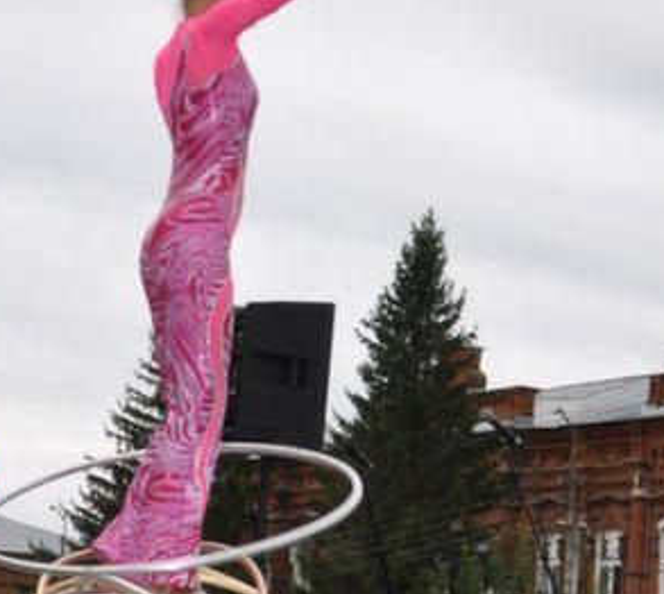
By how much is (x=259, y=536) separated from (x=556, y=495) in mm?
55928

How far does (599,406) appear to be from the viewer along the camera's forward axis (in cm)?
6814

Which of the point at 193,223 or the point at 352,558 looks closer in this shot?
the point at 193,223

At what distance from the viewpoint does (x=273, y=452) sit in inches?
369

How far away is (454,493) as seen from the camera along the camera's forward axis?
62774 millimetres

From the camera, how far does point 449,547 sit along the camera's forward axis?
61936mm

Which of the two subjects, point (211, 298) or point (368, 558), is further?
point (368, 558)

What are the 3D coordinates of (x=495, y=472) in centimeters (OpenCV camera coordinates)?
(460, 496, 6451)

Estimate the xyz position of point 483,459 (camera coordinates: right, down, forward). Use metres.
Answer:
(4.24, 4.53, 63.85)

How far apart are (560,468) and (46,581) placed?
58.8 meters

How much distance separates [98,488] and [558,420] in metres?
17.7

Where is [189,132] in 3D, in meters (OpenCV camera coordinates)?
(-0.51, -0.59, 8.34)

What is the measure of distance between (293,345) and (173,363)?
14.9 ft

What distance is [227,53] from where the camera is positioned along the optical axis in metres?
8.35

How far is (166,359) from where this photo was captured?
8.41m

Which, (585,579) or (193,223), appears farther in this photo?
(585,579)

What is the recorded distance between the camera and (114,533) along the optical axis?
27.0 ft

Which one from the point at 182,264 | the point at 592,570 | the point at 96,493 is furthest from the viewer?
the point at 592,570

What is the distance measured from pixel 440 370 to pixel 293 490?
25.2ft

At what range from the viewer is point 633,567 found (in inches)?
2474

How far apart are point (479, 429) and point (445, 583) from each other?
13032 mm

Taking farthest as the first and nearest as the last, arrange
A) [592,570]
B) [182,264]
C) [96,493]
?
[592,570], [96,493], [182,264]

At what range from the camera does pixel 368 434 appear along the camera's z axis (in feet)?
208
